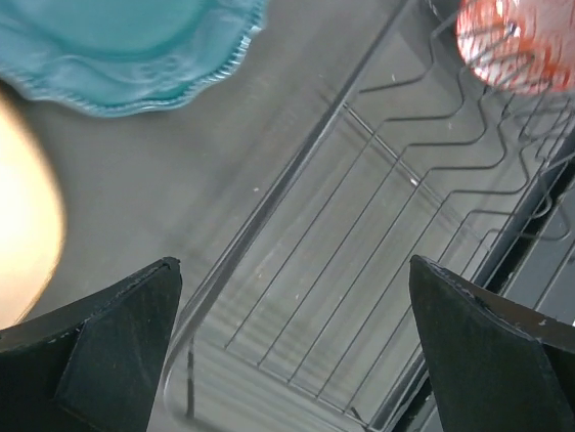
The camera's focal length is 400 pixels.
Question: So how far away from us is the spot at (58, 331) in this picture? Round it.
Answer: approx. 8 cm

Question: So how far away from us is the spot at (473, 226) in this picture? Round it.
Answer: approx. 38 cm

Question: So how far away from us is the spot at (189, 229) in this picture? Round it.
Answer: approx. 28 cm

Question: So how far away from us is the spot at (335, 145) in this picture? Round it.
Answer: approx. 32 cm

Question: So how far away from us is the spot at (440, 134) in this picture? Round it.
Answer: approx. 35 cm

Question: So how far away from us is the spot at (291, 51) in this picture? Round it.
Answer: approx. 29 cm

